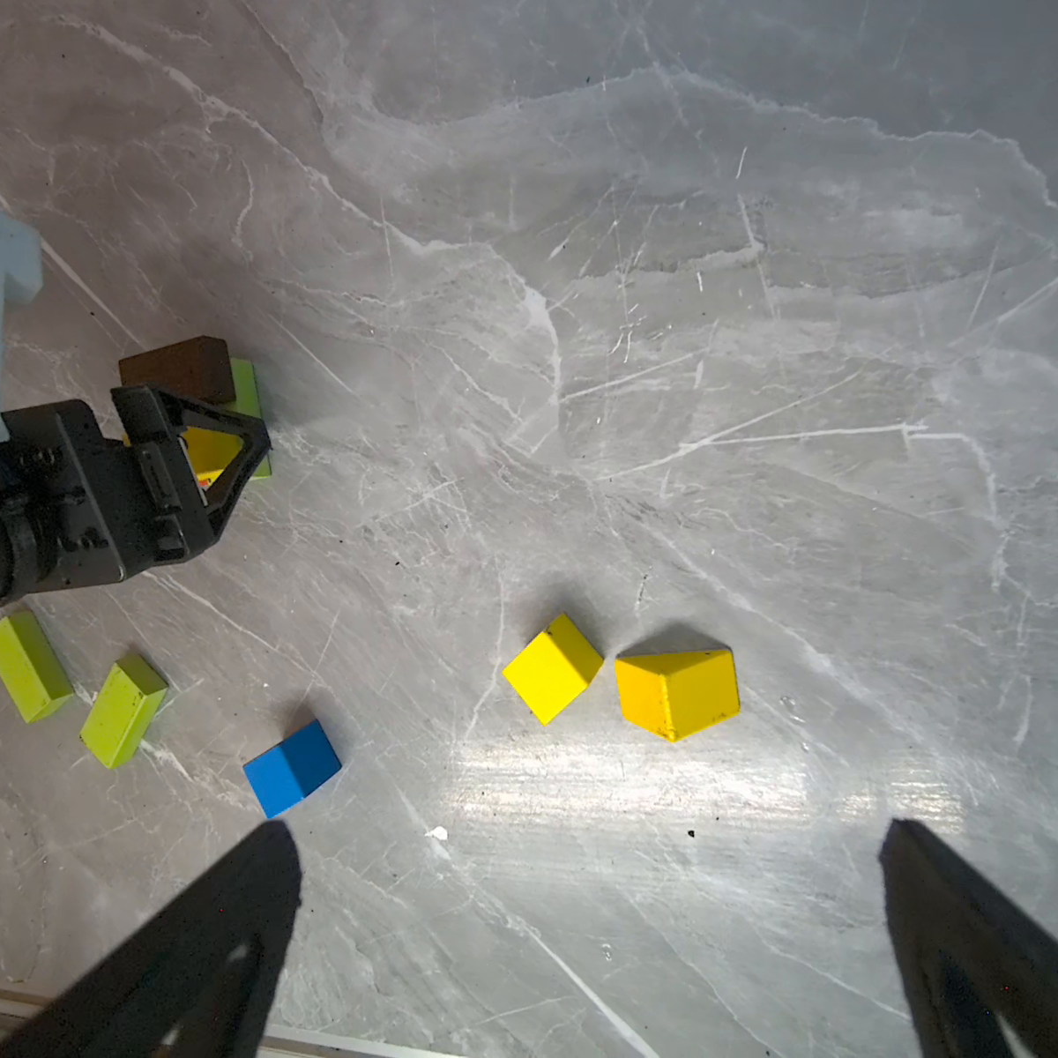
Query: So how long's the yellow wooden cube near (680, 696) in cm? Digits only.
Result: 5
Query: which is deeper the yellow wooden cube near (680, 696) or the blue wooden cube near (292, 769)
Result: blue wooden cube
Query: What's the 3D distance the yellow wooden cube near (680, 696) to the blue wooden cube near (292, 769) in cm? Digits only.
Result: 21
